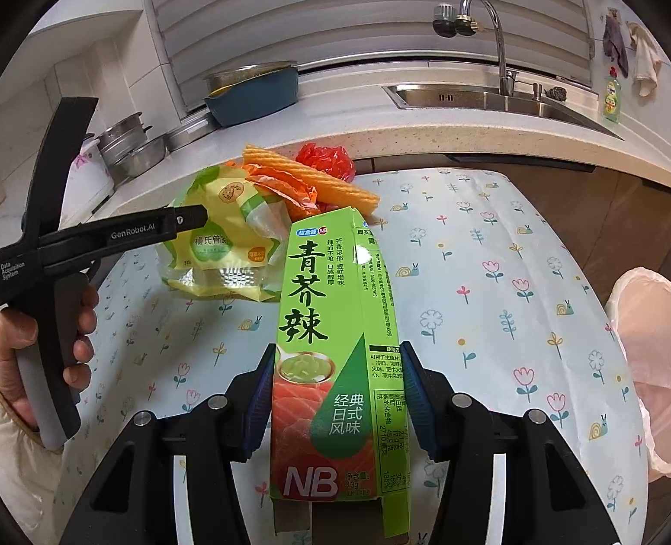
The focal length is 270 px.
depth of the spot at column 323, row 415
I need it in centimeters. Round it. Format: JSON
Answer:
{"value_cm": 9}
depth of the spot at column 270, row 209
I need it in centimeters. Round it. Format: JSON
Answer:
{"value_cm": 20}
depth of the spot at column 321, row 319
I need it in centimeters. Round it. Format: JSON
Answer:
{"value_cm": 12}
depth of the spot at column 239, row 261
I need it in centimeters. Round it. Format: JSON
Answer:
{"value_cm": 22}
